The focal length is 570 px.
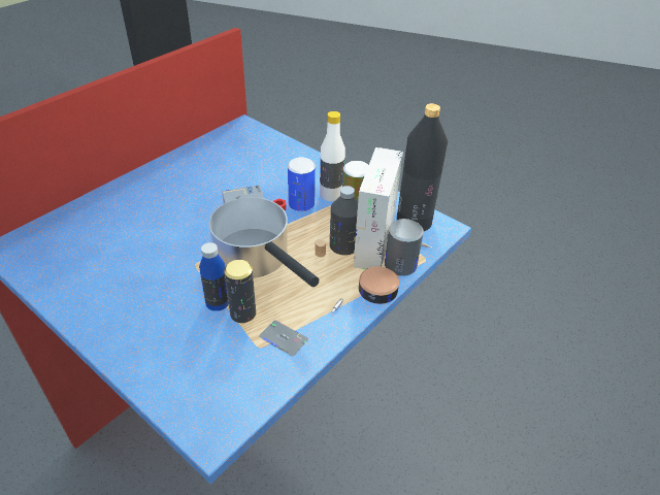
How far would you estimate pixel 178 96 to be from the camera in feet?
5.080

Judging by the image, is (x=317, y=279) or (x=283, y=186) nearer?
(x=317, y=279)

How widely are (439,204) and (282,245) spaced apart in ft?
5.885

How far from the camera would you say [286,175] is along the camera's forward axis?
154.4cm

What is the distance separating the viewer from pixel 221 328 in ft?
3.779

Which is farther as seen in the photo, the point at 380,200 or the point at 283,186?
the point at 283,186

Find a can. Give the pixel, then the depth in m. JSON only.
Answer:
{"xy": [240, 291], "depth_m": 1.095}

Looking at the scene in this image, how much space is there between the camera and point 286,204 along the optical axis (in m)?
1.424

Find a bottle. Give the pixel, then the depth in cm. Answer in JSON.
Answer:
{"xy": [332, 160], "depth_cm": 138.3}

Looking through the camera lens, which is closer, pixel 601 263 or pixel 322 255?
pixel 322 255

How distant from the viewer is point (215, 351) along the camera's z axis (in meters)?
1.110

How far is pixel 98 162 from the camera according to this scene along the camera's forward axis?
1448mm

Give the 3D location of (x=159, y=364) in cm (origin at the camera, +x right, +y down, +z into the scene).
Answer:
(-32.2, 22.1, 108.4)

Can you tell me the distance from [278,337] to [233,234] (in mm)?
328

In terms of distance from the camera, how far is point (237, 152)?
1621 mm

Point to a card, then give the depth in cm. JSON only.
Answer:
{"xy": [284, 337], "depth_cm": 113.7}

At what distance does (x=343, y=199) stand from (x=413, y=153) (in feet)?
0.597

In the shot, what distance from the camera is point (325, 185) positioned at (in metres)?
1.438

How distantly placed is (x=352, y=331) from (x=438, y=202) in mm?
1877

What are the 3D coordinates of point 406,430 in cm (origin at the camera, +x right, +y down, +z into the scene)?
(26.3, 62.7, 197.2)
